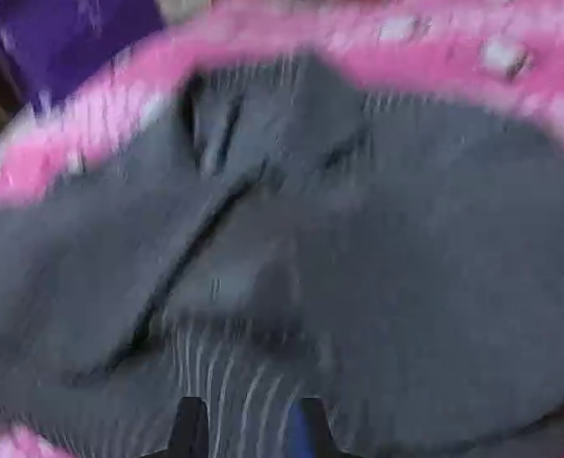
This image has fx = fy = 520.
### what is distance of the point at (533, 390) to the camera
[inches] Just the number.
6.4

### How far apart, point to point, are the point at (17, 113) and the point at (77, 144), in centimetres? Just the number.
235.7

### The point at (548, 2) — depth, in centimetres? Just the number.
35.0

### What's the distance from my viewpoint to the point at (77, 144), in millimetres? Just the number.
465

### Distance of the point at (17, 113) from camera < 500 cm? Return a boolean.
true

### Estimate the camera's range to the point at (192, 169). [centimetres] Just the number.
33.4

